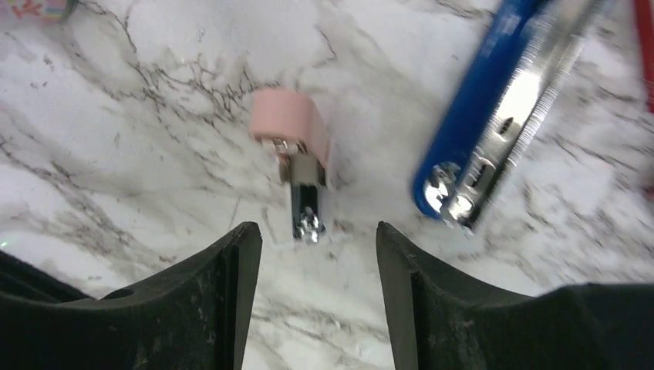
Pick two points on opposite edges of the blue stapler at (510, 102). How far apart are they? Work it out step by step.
True size ≈ 3.9 cm
Opposite edges: (465, 76), (541, 121)
Size in the image = √((541 − 465)² + (121 − 76)²) = 88 px
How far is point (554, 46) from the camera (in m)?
0.12
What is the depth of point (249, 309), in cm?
12.8
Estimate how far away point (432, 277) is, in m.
0.08
